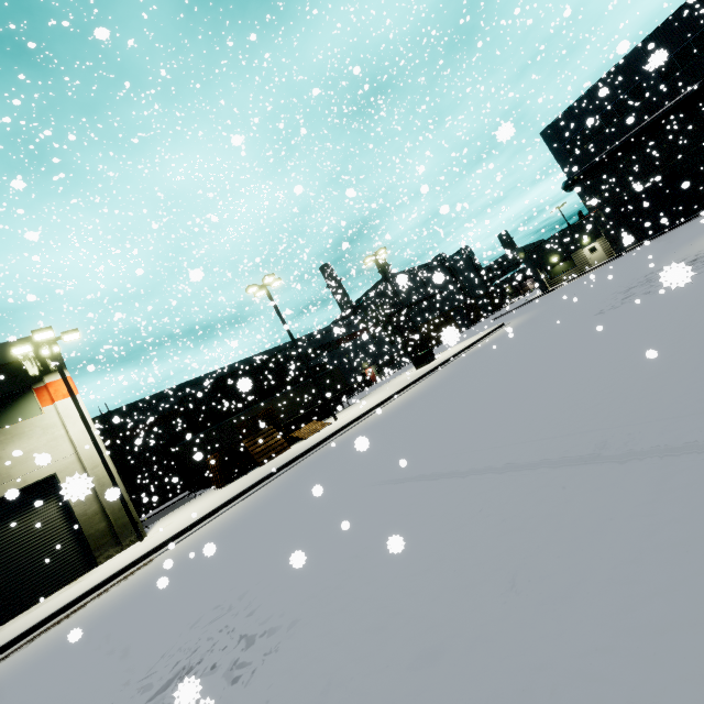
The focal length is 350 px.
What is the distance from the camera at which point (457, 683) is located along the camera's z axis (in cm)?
207

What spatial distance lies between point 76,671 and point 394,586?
5838 millimetres

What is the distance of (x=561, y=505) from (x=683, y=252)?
1698cm

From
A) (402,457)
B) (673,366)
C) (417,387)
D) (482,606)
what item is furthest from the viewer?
(417,387)

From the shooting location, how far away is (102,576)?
37.0ft

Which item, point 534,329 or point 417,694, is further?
point 534,329

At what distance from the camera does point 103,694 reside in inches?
167

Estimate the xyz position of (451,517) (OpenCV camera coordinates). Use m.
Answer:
(1.11, 1.84, 3.92)

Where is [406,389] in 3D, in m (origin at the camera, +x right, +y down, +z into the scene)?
(2.97, 2.07, 19.22)

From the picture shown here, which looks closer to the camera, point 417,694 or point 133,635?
point 417,694

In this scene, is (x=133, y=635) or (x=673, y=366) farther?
(x=133, y=635)

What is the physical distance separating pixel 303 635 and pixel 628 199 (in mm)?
44535

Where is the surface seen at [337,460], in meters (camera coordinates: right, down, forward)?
(-0.45, 3.31, 10.77)

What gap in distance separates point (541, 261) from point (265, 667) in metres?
46.3

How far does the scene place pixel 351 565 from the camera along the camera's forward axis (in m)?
4.05

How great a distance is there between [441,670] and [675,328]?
22.0 feet

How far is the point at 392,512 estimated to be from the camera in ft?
16.0

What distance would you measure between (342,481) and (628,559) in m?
6.30

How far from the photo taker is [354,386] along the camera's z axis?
2942cm

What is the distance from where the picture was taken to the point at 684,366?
14.6ft

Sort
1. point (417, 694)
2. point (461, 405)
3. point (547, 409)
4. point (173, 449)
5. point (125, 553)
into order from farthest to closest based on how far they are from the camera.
point (173, 449) → point (125, 553) → point (461, 405) → point (547, 409) → point (417, 694)

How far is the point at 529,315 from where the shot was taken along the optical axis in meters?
24.6

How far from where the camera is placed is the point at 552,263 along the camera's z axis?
4031 cm
